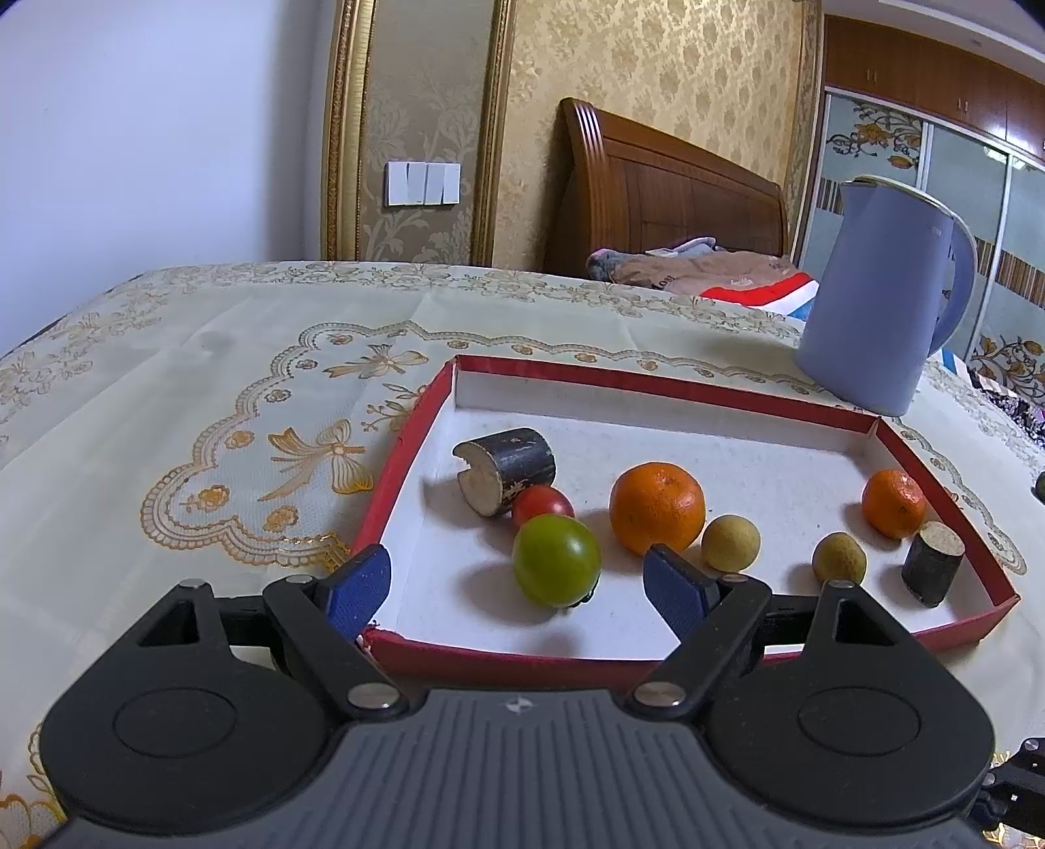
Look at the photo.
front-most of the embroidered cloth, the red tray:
red tray
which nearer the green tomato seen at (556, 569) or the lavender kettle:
green tomato
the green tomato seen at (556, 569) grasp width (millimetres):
33
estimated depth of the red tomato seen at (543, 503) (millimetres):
199
